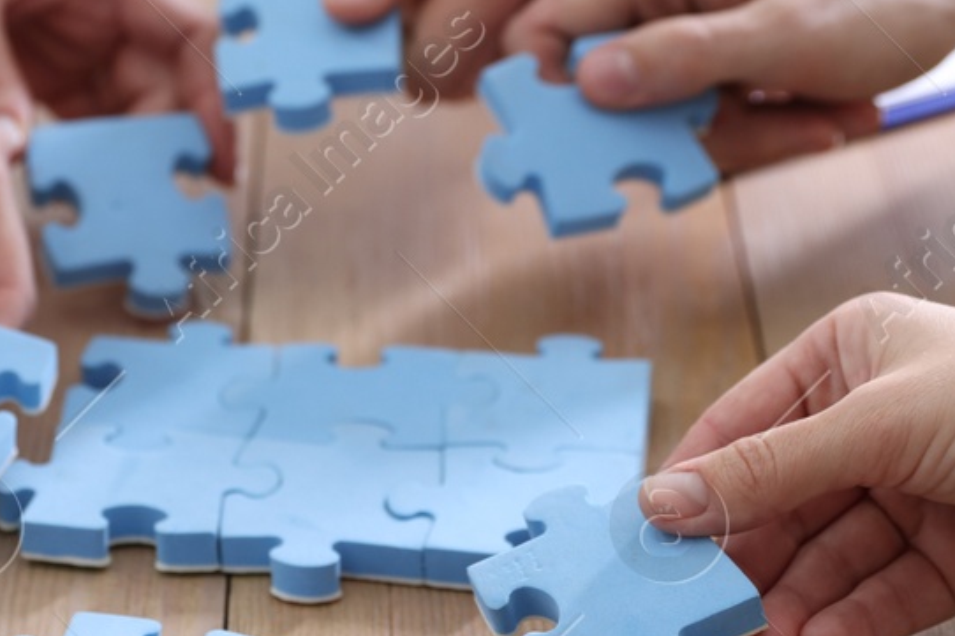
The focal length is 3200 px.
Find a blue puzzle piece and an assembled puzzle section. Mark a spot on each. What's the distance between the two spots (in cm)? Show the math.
Blue puzzle piece: at (617, 605), depth ≈ 72.6 cm
Assembled puzzle section: at (325, 455), depth ≈ 80.2 cm
Offset in the image plane ≈ 7.2 cm
Depth offset = 80.2 − 72.6 = 7.6 cm
Total distance = √(offset in the image plane² + depth offset²) = √(7.2² + 7.6²) = 10.5 cm
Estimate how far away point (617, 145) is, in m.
0.889
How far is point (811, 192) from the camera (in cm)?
91.3
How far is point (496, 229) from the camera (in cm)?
91.2
